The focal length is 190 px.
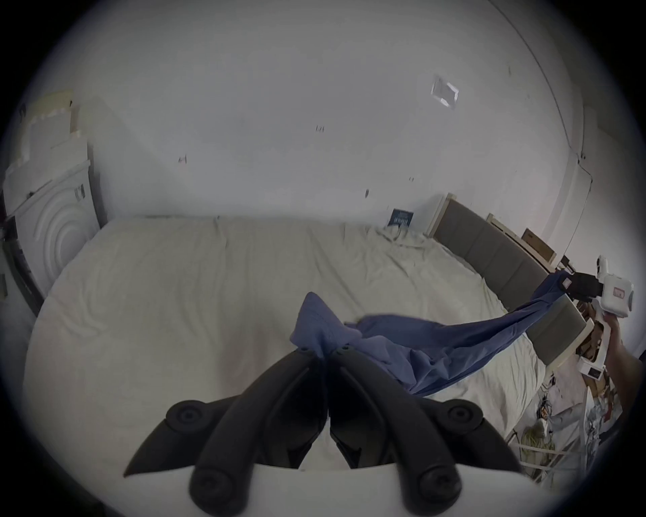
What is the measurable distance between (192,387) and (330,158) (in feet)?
3.338

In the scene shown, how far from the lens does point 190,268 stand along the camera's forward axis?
519 mm

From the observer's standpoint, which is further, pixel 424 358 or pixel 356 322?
pixel 356 322

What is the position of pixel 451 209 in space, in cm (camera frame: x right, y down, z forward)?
(84.3, -32.9, 105.2)

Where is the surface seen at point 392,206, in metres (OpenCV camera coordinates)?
(0.432, -0.328, 1.123)

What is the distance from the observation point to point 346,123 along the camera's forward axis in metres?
0.781

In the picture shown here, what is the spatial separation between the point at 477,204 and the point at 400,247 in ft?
3.624

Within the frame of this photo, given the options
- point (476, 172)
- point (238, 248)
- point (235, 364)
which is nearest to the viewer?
point (235, 364)

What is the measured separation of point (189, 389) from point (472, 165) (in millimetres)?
1868

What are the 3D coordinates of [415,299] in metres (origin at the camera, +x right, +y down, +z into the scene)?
(0.321, 0.142, 0.611)

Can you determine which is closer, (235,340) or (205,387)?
(205,387)

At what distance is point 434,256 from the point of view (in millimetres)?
905

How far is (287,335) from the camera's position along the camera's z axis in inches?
16.45

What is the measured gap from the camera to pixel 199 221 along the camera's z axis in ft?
2.565

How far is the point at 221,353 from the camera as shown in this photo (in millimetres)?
338

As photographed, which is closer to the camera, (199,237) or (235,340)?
(235,340)

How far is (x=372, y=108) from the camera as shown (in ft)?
2.458

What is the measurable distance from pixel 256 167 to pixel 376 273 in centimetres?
72.6

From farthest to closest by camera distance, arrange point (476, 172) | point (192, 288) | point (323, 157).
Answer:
point (476, 172), point (323, 157), point (192, 288)

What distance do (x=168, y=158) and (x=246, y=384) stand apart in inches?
40.12

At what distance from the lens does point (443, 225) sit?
3.674 feet

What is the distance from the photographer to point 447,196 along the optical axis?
1.082 m

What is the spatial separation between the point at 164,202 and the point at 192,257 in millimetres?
533
